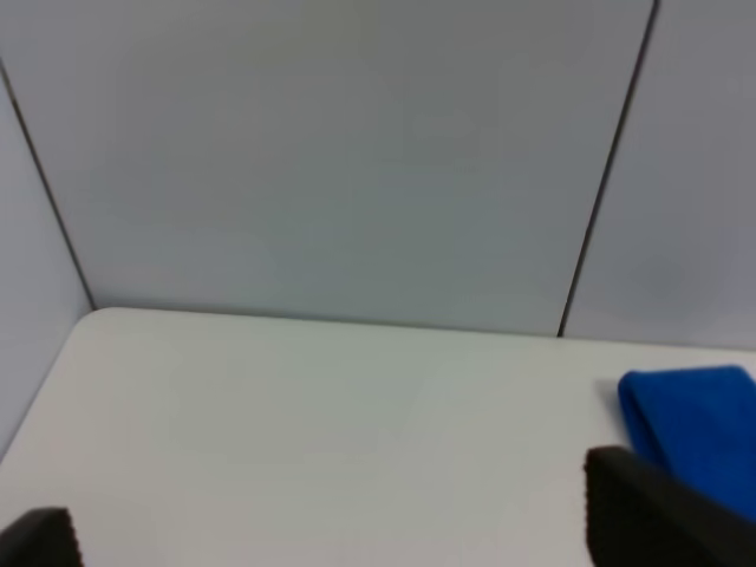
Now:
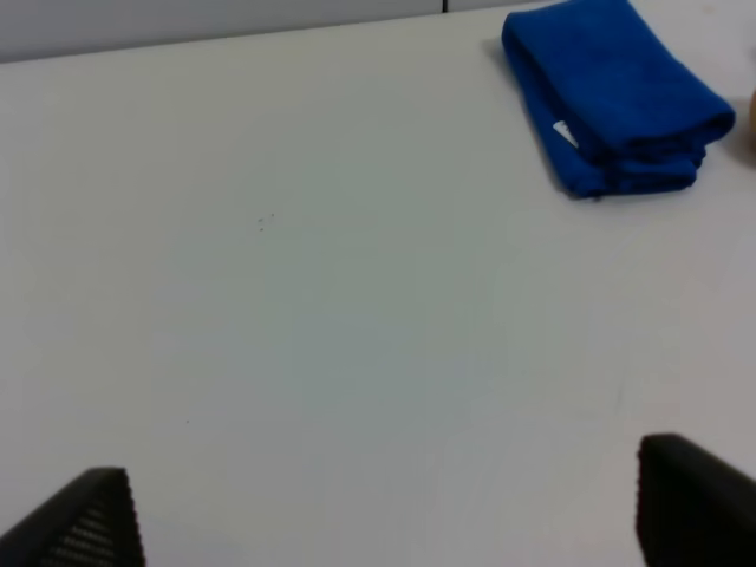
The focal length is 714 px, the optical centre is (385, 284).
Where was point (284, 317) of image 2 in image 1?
out of view
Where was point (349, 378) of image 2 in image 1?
out of view
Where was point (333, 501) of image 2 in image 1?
out of view
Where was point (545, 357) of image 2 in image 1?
out of view
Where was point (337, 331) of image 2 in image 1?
out of view
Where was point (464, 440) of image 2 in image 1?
out of view
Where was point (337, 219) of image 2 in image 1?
out of view
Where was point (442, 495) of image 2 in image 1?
out of view
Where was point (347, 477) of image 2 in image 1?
out of view
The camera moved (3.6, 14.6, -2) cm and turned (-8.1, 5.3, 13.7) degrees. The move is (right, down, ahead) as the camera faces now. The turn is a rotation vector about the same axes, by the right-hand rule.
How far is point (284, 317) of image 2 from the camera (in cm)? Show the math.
Same point in image 1: out of view, so can't triangulate
Depth by eye ~ 36.4 cm
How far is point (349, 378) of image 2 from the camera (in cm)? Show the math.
Same point in image 1: out of view, so can't triangulate
Depth by eye ~ 33.6 cm
